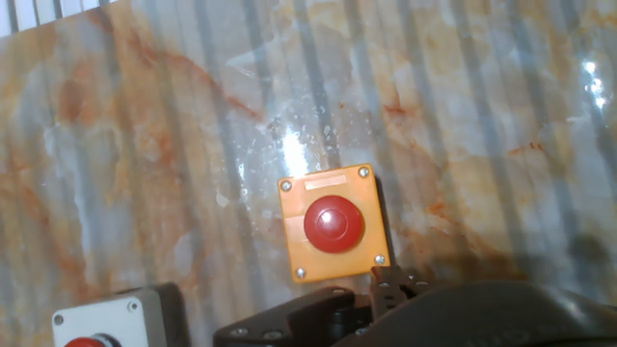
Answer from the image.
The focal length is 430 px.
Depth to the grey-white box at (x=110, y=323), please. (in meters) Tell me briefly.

The grey-white box at (x=110, y=323) has a depth from the camera of 0.321 meters.

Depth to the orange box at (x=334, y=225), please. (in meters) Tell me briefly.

The orange box at (x=334, y=225) has a depth from the camera of 0.297 meters.

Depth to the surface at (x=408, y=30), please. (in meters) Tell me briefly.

The surface at (x=408, y=30) has a depth from the camera of 0.388 meters.

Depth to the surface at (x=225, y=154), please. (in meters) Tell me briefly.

The surface at (x=225, y=154) has a depth from the camera of 0.394 meters.

